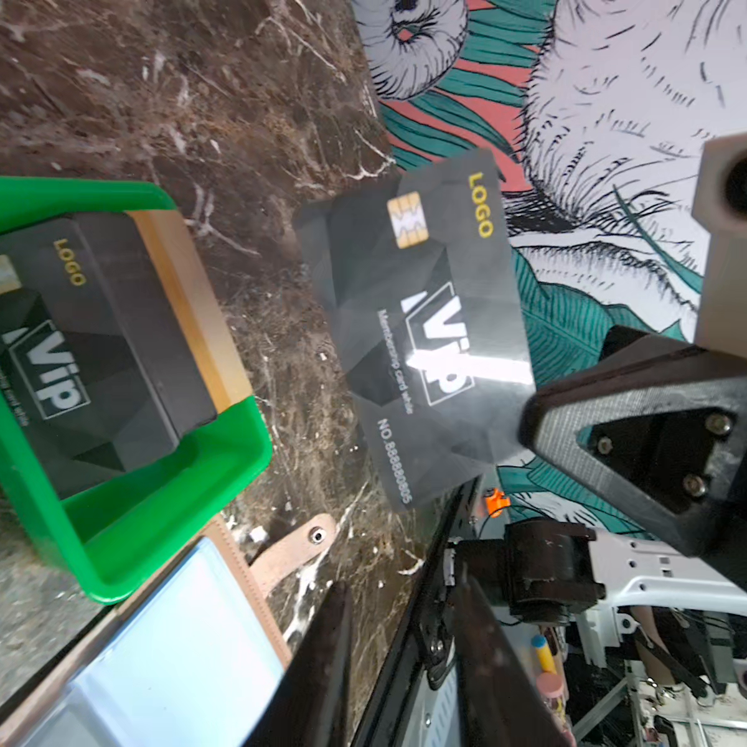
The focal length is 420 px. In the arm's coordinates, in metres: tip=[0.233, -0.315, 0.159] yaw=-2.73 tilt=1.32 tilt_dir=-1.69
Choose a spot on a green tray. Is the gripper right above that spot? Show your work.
Green tray: pixel (110, 533)
Going straight down, the gripper lands at: (35, 612)
Error right in the image ≈ 0.013 m
Error up in the image ≈ 0.026 m
Image right, in the arm's axes = (cos(yaw), sin(yaw)) = (cos(-2.73), sin(-2.73)) = (-0.916, -0.400)
Image up, in the arm's axes = (-sin(yaw), cos(yaw)) = (0.400, -0.916)
Move = error right × image right + error up × image up = 0.013 × (-0.916, -0.400) + 0.026 × (0.400, -0.916) = (-0.002, -0.029) m
Target = tip + move = (0.233, -0.315) + (-0.002, -0.029) = (0.231, -0.344) m
Distance to move = √((-0.002)² + (-0.029)²) = 0.029 m
Lined up (within 0.02 m)? 0.029 ≥ 0.02, so no
